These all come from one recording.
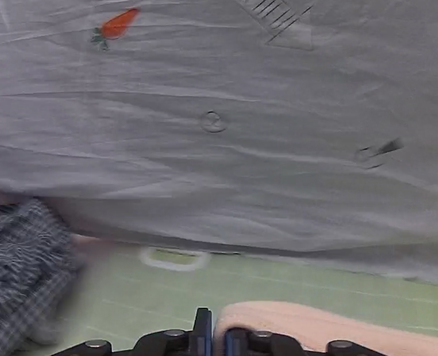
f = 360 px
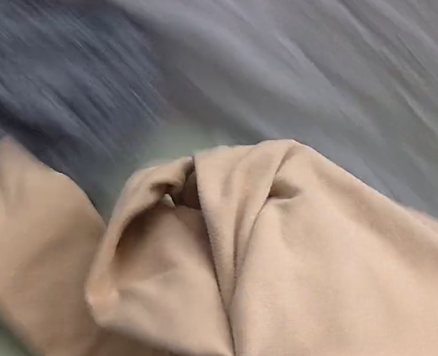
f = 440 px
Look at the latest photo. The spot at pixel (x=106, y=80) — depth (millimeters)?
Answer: about 388 mm
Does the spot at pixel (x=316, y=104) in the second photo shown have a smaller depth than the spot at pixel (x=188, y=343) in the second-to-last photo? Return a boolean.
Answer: false
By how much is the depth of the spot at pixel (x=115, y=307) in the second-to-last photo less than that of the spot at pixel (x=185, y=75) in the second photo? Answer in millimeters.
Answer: 76 mm
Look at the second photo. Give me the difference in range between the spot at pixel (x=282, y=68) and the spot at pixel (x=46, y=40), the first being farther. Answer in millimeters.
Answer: about 100 mm
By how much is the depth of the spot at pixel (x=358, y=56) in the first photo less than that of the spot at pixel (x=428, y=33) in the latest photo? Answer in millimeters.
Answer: 63 mm
